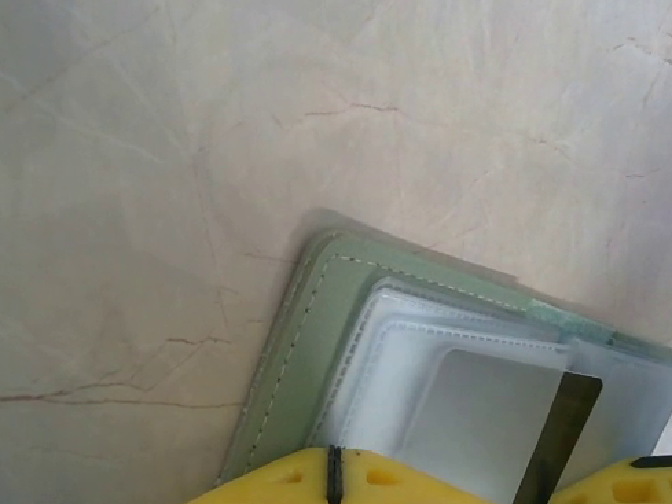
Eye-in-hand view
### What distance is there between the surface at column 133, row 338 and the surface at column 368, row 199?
The segment joining the surface at column 133, row 338 and the surface at column 368, row 199 has a length of 4.1 cm.

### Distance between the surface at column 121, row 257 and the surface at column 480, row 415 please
A string stretched from the surface at column 121, row 257 to the surface at column 480, row 415 would measure 8.1 cm.

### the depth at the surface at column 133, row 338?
From the look of it, the surface at column 133, row 338 is 7.0 cm from the camera.

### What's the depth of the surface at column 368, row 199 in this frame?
The camera sees the surface at column 368, row 199 at a depth of 8.7 cm.

